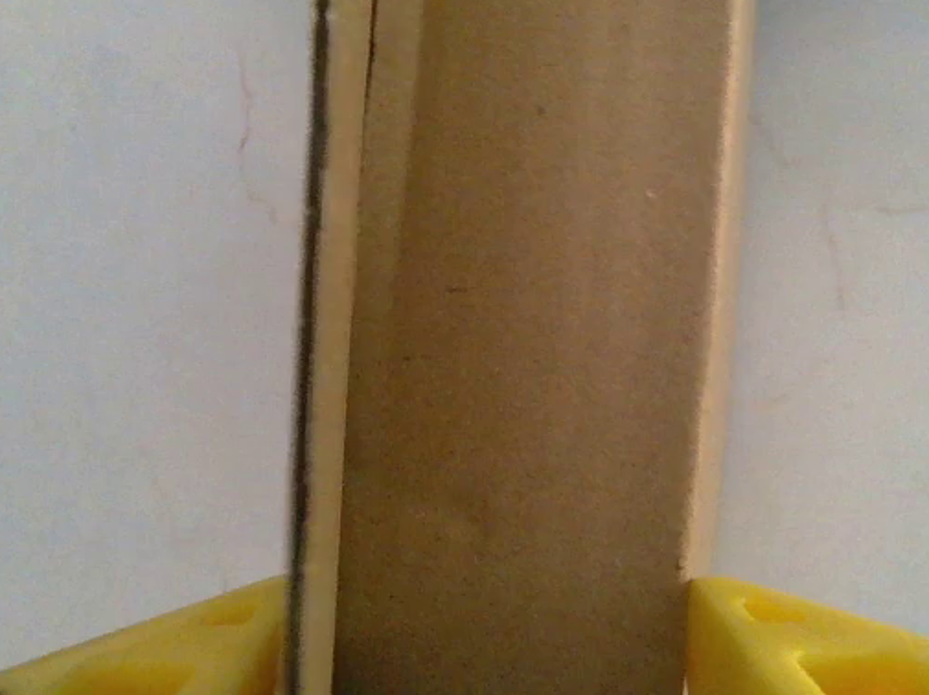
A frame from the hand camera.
Input: Next target the cardboard located at column 556, row 79: what gripper-frame move gets the fingertips there? (in centimeters)
Output: Head 0.6 centimetres to the right, 6.3 centimetres up and 2.4 centimetres forward.
